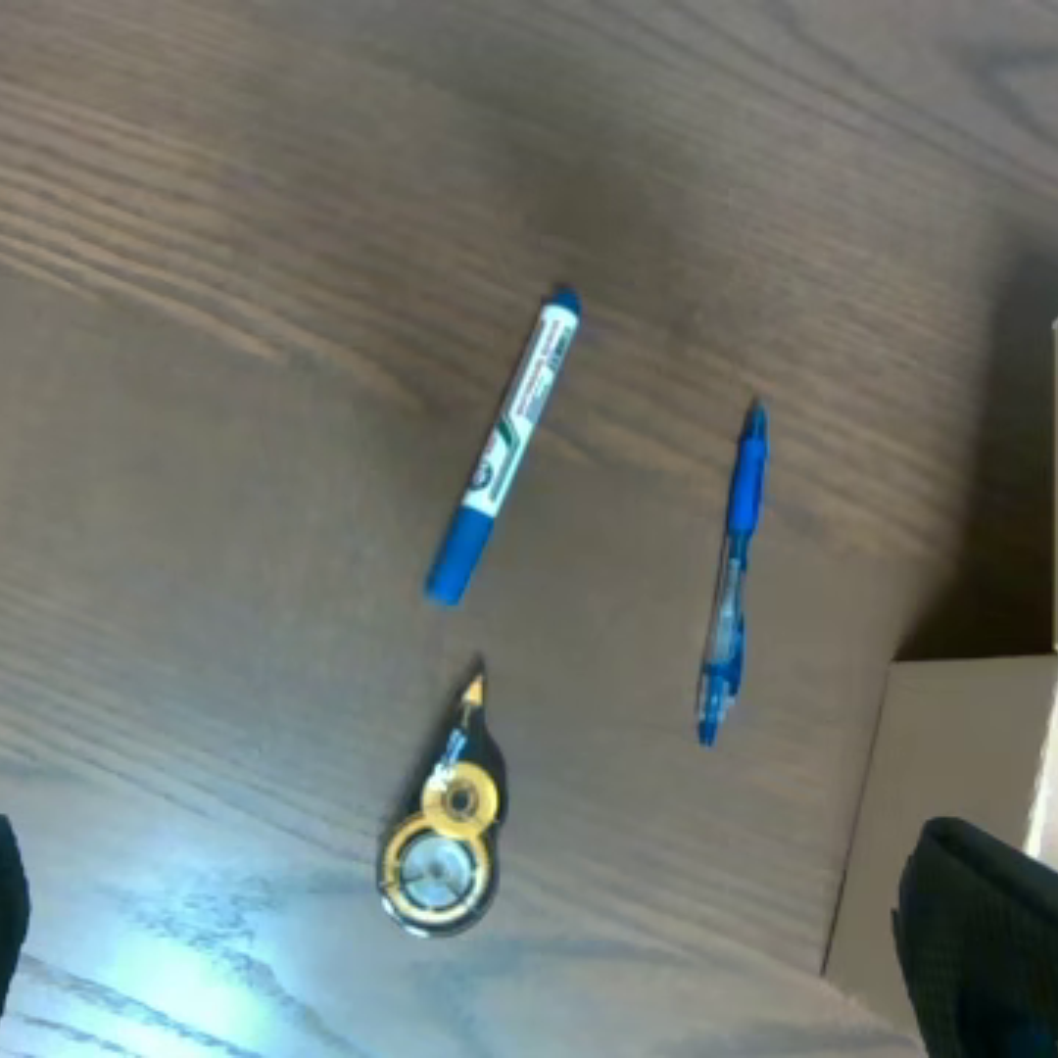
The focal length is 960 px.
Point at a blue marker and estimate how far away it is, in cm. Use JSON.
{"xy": [456, 556], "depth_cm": 38.1}
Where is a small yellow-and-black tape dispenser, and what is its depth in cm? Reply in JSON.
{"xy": [442, 839], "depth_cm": 36.3}
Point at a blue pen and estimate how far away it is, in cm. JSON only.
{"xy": [724, 656], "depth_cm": 39.3}
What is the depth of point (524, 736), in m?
0.383
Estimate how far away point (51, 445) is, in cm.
38.0
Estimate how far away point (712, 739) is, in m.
0.388
